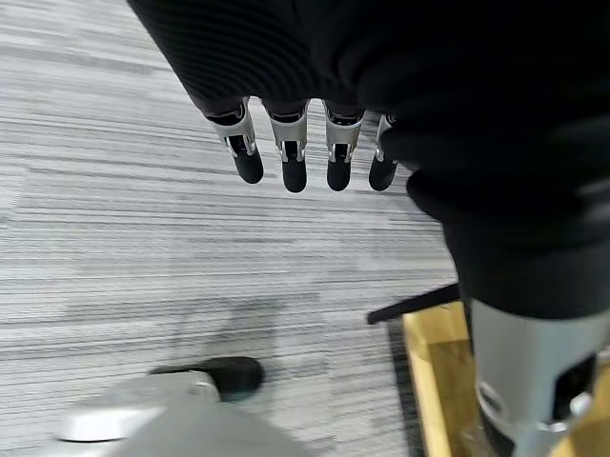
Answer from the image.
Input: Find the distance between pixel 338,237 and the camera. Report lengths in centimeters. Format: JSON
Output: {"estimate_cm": 62.5}
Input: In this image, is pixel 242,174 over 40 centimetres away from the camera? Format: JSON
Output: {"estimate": false}
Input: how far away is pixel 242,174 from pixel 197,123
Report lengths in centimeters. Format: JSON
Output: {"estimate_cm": 53.9}
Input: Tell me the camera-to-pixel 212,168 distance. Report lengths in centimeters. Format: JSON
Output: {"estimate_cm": 60.1}
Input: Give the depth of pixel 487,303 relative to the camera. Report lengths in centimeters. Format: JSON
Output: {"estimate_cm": 6.4}
